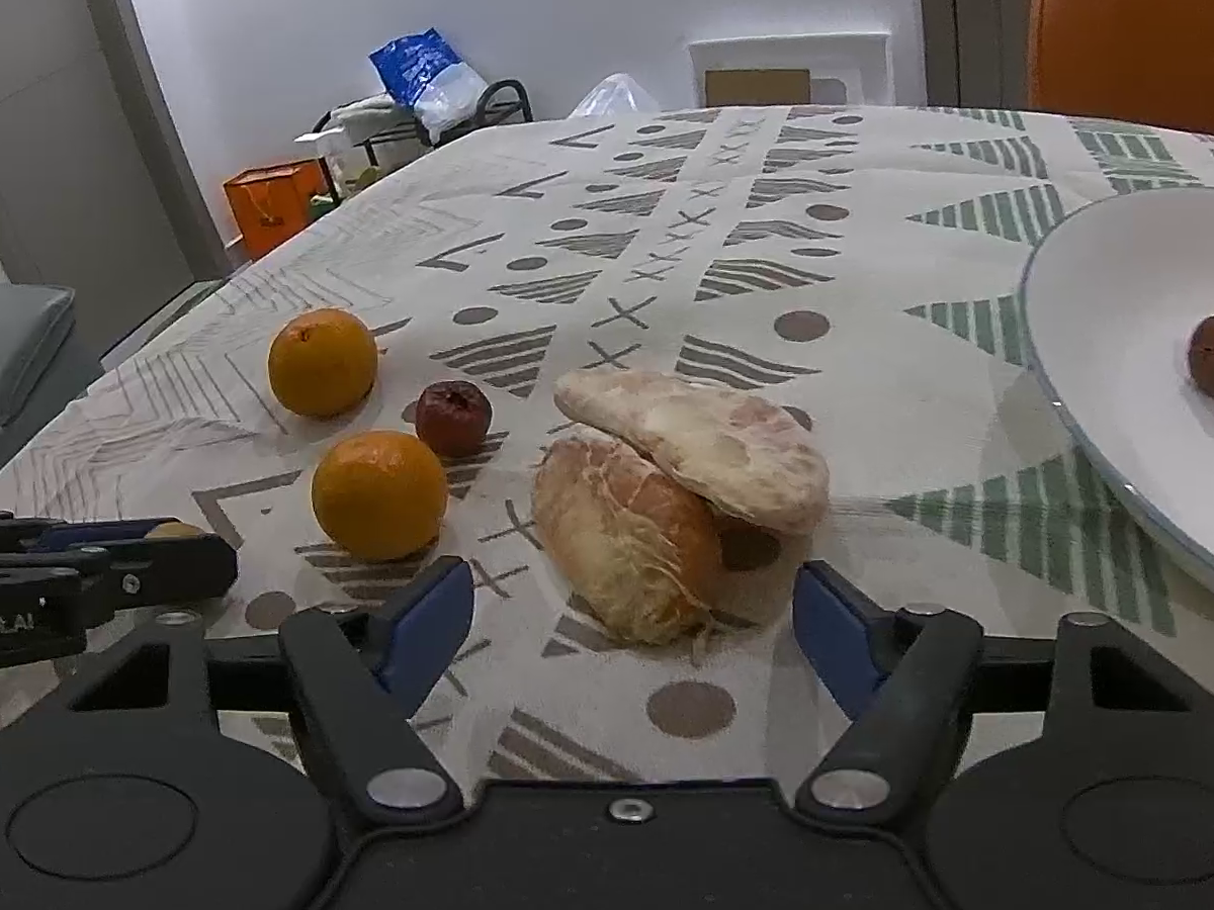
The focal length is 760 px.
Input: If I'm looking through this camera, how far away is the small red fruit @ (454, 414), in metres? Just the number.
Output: 0.23
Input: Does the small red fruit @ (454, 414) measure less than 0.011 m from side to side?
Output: No.
